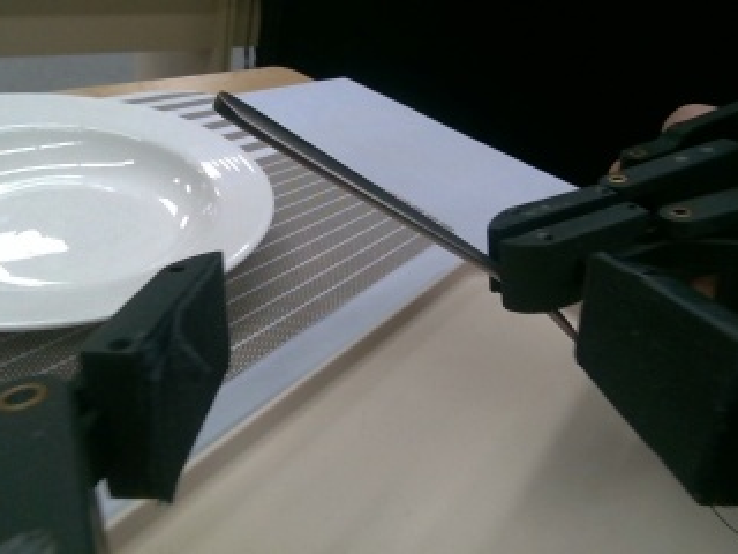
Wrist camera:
Find the distance between the white deep plate at pixel (38, 208) and the camera. The depth is 26.8 centimeters.
Ranking the spot at pixel (252, 28) and the spot at pixel (61, 412) by distance from the camera, which comes out farther? It's the spot at pixel (252, 28).
What depth does the camera see the spot at pixel (167, 241) at? Its depth is about 27.0 centimeters.
Do you think the spot at pixel (723, 285) or the spot at pixel (123, 490) is closer to the camera? the spot at pixel (123, 490)
